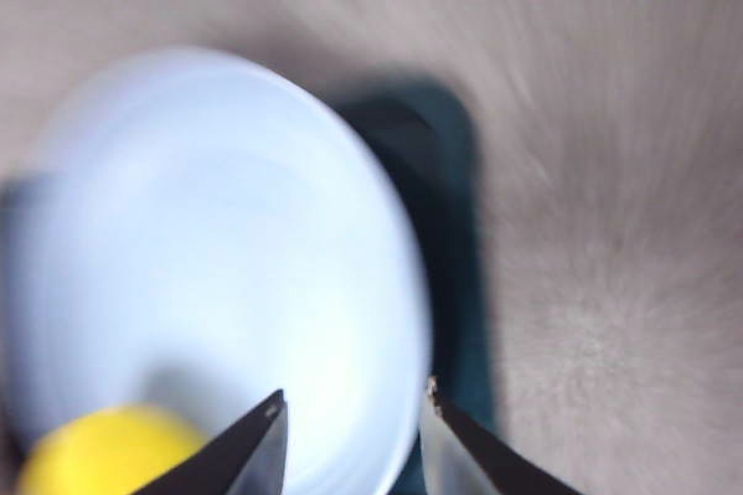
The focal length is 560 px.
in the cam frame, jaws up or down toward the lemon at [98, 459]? down
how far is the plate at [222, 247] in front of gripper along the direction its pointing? 11.7 cm
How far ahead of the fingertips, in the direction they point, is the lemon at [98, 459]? 6.0 cm
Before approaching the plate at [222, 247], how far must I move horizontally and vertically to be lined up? left: 5.6 cm / up: 0.8 cm
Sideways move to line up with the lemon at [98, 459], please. left: 9.1 cm
